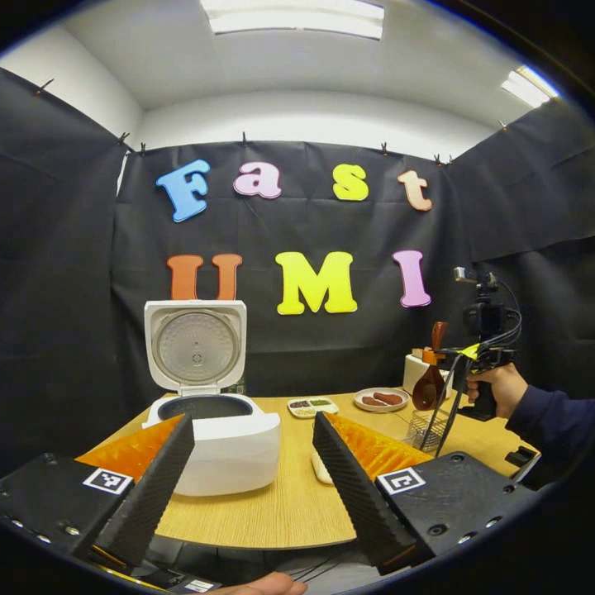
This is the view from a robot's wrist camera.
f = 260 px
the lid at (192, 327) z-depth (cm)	54.5
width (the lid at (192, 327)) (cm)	21.8
